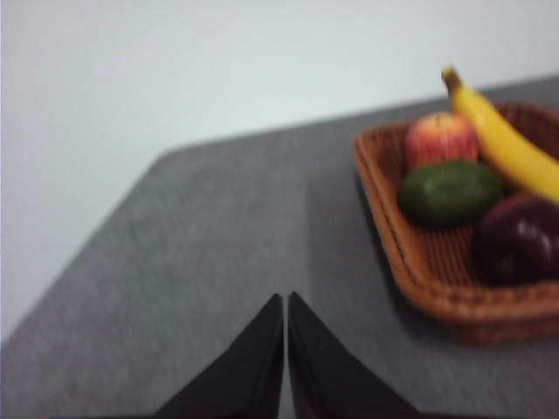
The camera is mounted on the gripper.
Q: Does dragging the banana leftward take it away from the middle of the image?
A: no
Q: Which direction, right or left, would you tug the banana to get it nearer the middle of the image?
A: left
